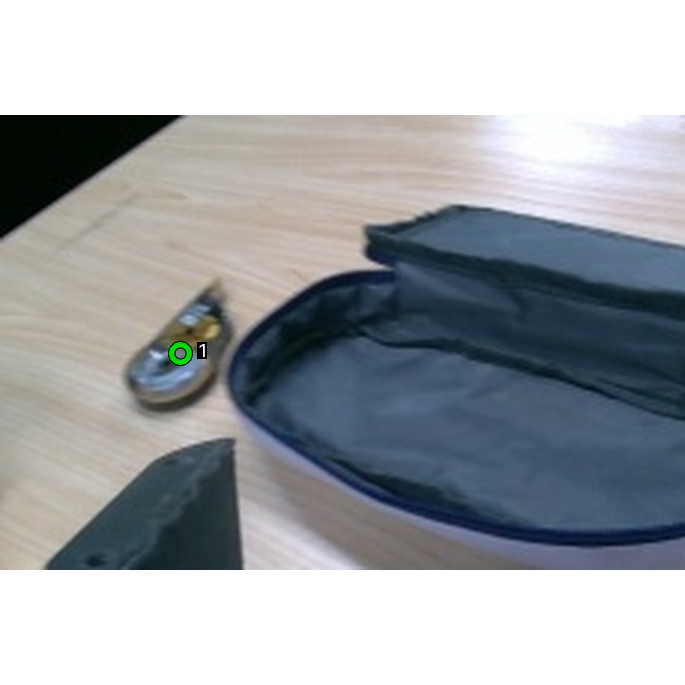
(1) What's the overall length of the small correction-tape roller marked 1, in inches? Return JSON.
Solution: {"estimate_in": 2.8}
